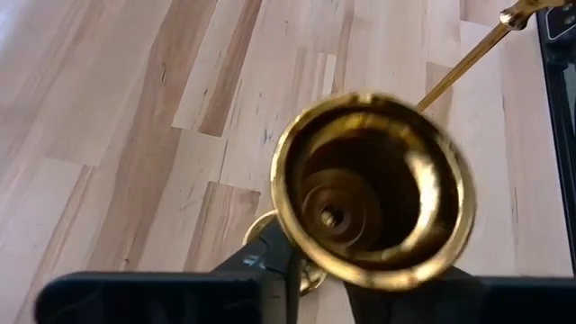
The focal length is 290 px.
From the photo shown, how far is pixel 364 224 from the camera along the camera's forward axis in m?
0.085

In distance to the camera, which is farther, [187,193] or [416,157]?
[187,193]

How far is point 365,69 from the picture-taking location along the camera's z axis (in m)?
0.291

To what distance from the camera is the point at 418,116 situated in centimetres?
7.0

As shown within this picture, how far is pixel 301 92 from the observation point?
27.4 centimetres

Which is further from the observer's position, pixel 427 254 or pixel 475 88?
pixel 475 88

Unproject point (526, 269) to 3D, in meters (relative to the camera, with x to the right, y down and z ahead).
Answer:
(0.199, 0.089, 0.243)

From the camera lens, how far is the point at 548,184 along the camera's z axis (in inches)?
10.66

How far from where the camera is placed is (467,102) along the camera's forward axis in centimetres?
29.1

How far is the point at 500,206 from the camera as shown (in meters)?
0.259

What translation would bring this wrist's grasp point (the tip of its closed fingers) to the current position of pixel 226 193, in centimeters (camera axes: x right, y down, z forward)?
(-6.2, 0.5, 12.7)

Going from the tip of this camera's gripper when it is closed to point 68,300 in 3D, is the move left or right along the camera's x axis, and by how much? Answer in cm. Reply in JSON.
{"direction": "left", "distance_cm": 3.7}

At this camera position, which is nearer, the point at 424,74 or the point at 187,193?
the point at 187,193

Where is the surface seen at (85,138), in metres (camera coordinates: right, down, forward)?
(-0.169, -0.022, 0.238)

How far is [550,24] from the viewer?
317 millimetres

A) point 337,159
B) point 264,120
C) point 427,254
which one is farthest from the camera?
point 264,120

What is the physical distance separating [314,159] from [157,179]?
0.191m

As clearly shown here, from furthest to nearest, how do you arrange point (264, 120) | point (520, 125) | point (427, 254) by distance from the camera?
1. point (520, 125)
2. point (264, 120)
3. point (427, 254)

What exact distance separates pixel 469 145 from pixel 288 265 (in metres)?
0.276

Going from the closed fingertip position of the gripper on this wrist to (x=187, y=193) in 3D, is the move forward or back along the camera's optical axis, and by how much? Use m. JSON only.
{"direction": "forward", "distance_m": 0.123}

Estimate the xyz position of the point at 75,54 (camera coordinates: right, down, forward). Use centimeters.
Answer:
(-19.5, -10.0, 26.2)

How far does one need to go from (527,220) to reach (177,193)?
0.997ft

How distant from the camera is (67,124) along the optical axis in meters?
0.240

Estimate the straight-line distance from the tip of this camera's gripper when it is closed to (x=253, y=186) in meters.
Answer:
0.137

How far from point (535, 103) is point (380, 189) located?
318 millimetres

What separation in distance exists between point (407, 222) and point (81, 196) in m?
0.242

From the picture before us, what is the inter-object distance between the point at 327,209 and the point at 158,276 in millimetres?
64
